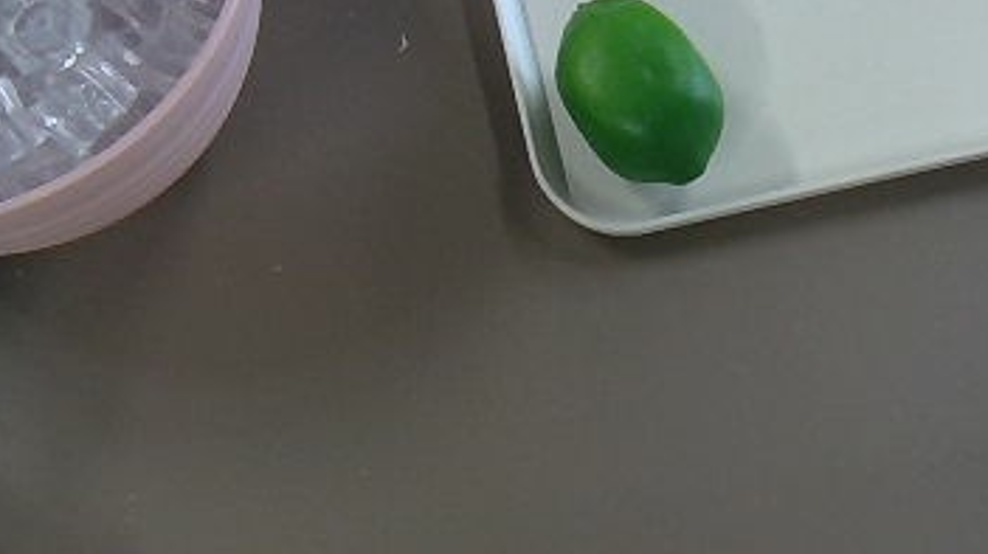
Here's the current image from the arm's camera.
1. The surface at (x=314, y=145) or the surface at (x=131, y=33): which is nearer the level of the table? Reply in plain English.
The surface at (x=314, y=145) is lower.
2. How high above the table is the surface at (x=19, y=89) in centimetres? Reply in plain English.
It's 6.9 cm up.
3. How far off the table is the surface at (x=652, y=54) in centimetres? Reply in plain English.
It's 4.9 cm up.
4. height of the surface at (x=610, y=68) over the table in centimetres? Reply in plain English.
Its height is 4.8 cm.
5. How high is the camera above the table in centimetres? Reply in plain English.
It's 44.2 cm up.
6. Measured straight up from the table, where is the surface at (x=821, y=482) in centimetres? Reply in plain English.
Its height is 0.0 cm.
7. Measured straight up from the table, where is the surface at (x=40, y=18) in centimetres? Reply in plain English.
Its height is 6.6 cm.
